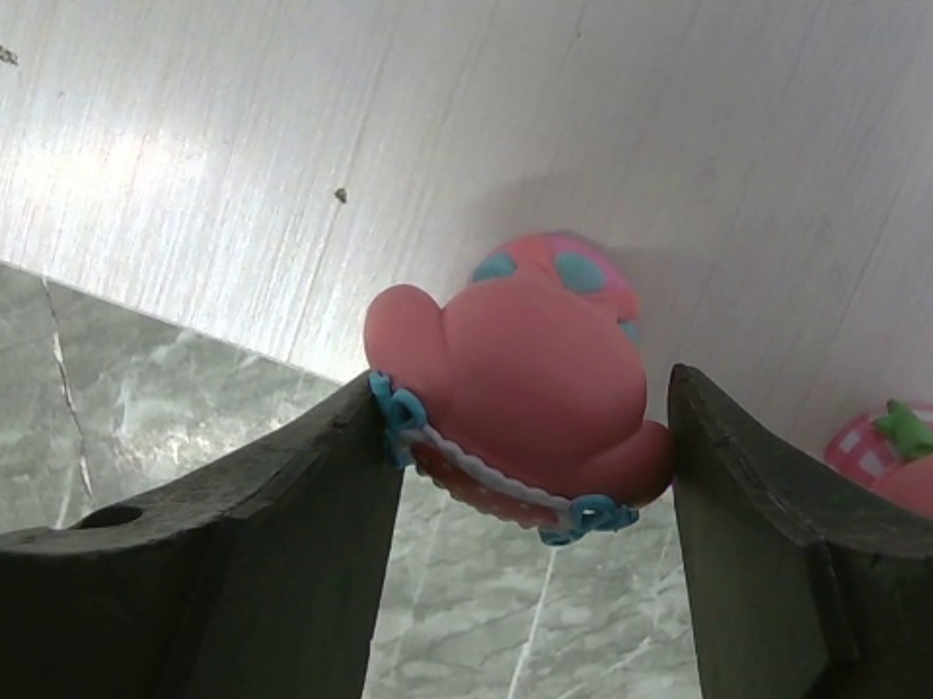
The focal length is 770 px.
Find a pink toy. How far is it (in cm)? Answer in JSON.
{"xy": [507, 388], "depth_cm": 11.6}
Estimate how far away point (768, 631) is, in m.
0.072
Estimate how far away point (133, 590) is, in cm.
5.6
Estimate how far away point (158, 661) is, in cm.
6.1
